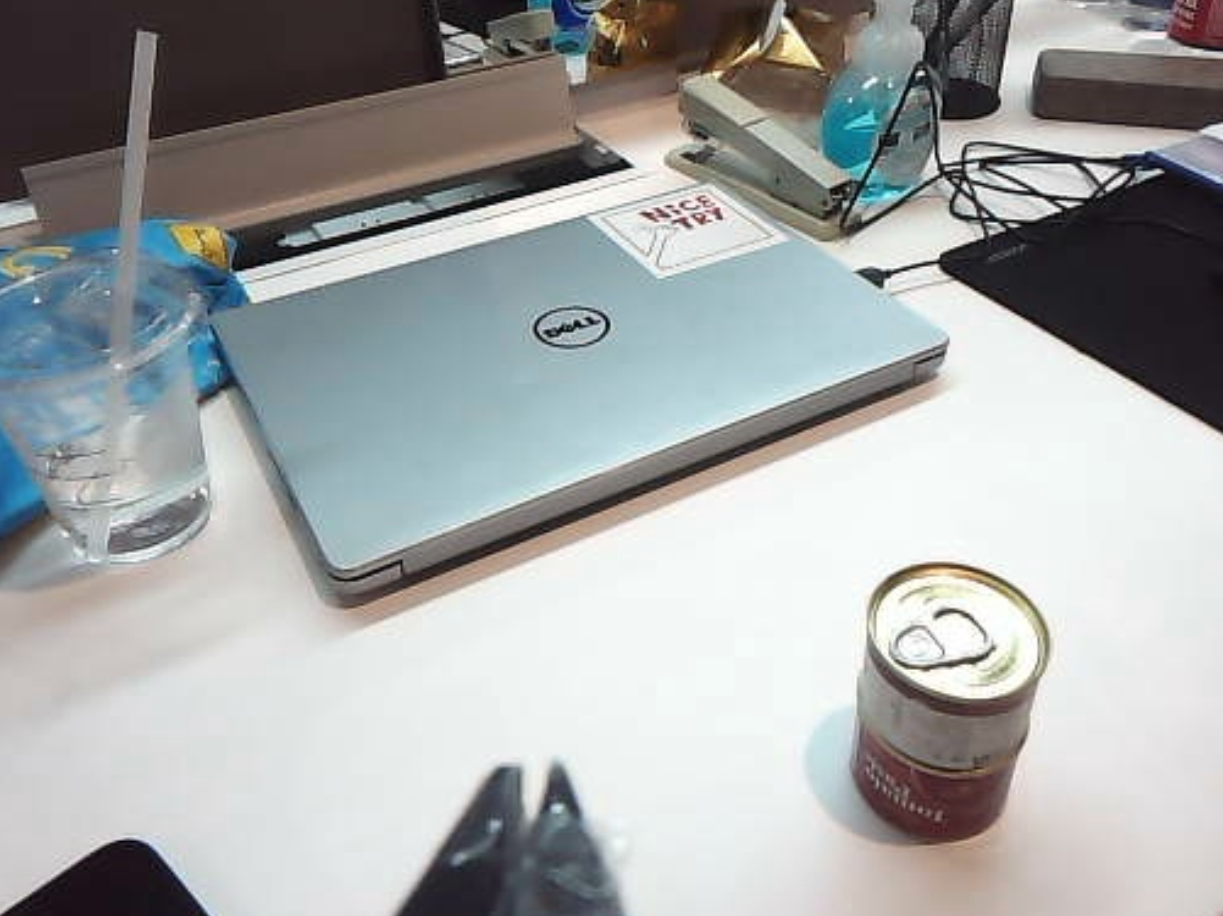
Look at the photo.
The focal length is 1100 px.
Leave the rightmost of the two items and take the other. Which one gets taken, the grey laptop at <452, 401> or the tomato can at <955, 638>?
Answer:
the grey laptop
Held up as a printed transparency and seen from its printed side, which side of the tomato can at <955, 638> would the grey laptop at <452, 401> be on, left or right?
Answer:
left
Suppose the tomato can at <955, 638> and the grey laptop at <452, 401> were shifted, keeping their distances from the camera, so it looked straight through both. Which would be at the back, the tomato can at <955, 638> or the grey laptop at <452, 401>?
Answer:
the grey laptop
